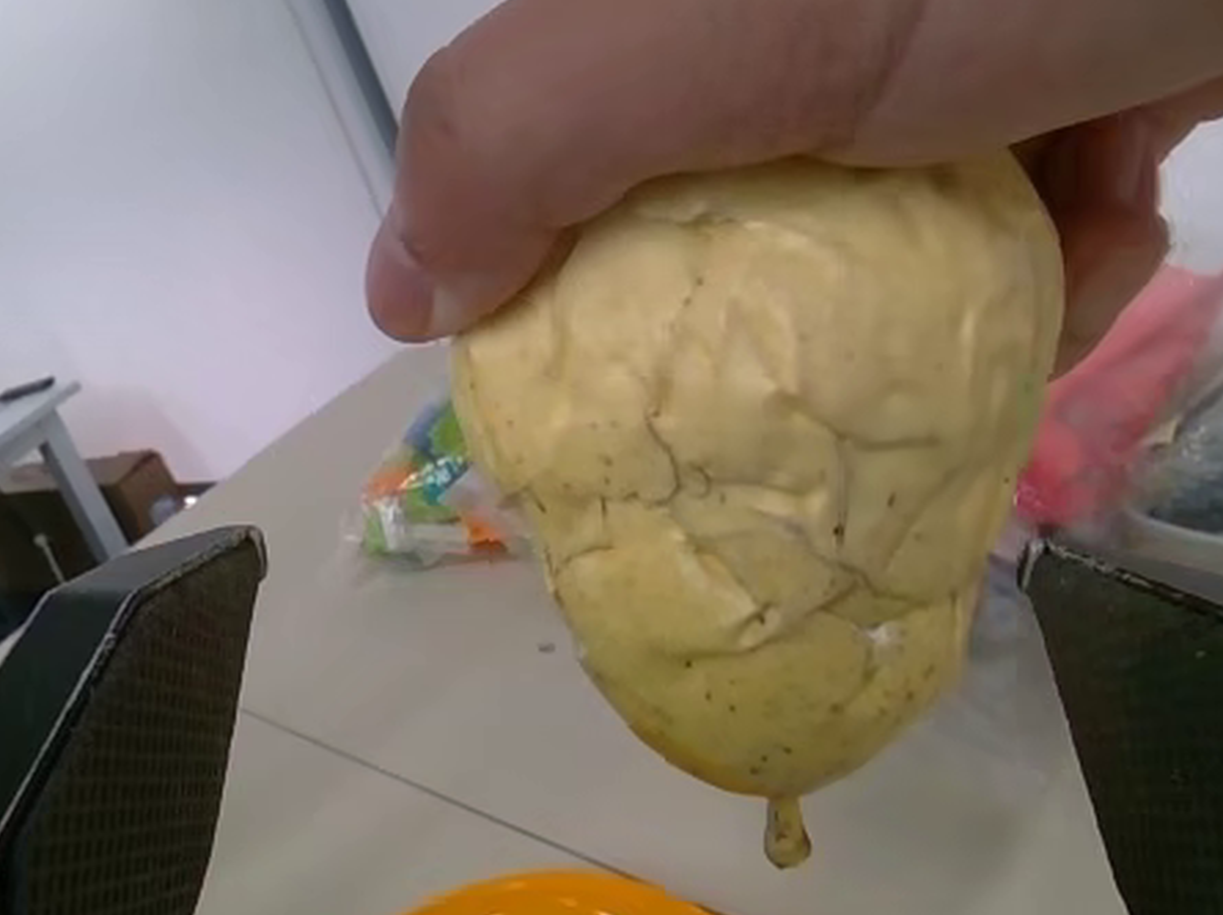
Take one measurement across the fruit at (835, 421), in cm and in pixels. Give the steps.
Actual size ≈ 6.0 cm
Edge pixels: (576, 644), (1056, 233)
Apparent size = √((1056 − 576)² + (644 − 233)²) = 632 px
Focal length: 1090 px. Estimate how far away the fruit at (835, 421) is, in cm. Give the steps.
Depth = focal length × actual size ÷ apparent size = 1090 × 6.0 ÷ 632 = 10.3 cm
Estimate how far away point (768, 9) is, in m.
0.09
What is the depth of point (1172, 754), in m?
0.08
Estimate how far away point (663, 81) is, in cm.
8.8
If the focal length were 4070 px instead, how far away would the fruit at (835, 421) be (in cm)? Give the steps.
Depth = focal length × actual size ÷ apparent size = 4070 × 6.0 ÷ 632 = 38.6 cm
